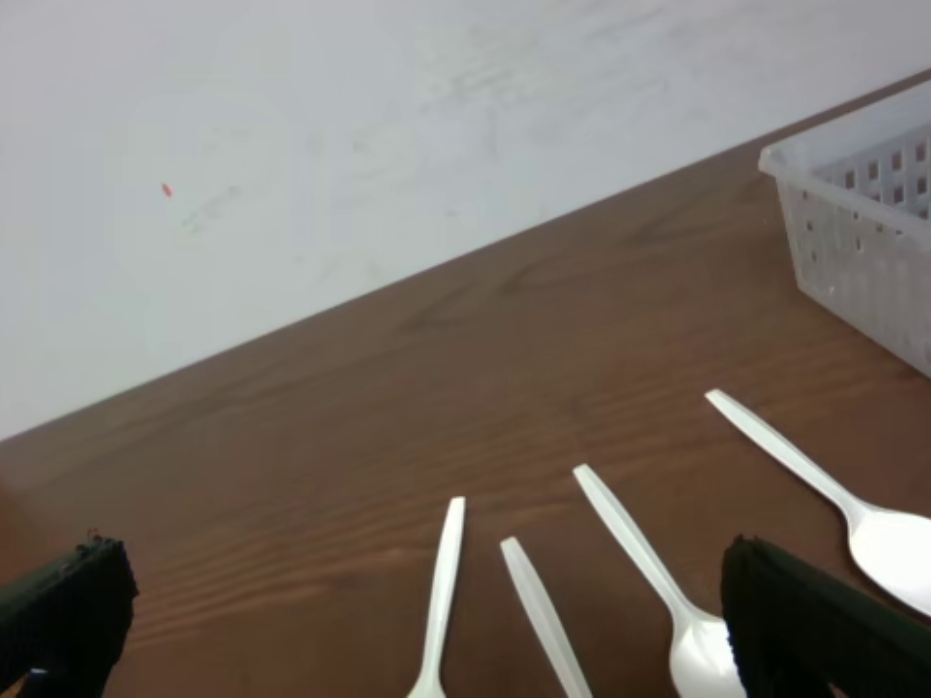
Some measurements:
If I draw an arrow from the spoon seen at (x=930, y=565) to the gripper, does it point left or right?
left
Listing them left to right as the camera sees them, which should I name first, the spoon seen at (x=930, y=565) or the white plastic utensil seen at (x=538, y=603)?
the white plastic utensil
